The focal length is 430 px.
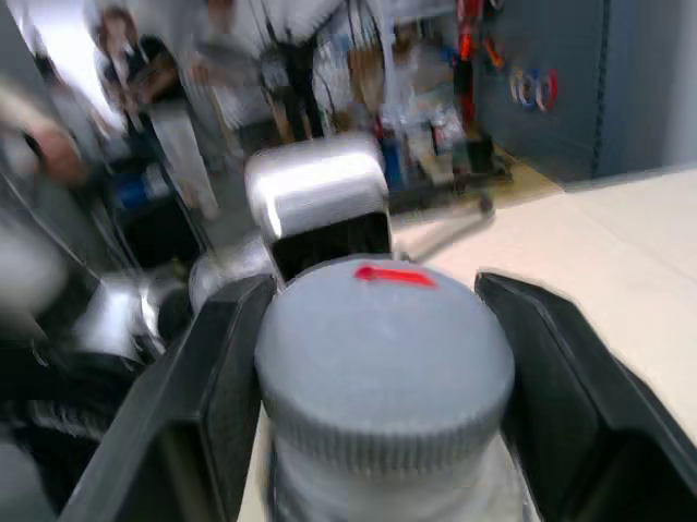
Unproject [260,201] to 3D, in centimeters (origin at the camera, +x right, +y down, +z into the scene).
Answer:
(-2.8, -1.9, 13.3)

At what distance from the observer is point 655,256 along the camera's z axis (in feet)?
1.450

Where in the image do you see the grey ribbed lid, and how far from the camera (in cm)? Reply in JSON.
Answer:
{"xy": [384, 364], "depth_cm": 7.1}

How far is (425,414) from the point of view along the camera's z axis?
0.213 ft

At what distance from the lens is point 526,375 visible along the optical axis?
7.1cm

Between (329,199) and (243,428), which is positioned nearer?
(243,428)

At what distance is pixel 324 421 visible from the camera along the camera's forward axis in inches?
2.56

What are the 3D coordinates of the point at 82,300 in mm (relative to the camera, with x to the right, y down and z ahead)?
(-200, 29, 317)

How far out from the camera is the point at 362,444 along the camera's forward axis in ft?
0.209

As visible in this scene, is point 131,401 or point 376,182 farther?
point 376,182

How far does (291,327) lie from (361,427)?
0.024m

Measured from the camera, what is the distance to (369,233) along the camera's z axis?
14.4 cm

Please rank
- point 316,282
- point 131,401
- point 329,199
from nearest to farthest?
point 131,401 → point 316,282 → point 329,199

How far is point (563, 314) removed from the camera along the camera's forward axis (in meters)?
0.069

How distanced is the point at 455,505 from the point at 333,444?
2.8 centimetres

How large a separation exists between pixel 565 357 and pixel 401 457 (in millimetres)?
28

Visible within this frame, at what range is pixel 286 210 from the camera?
0.431ft
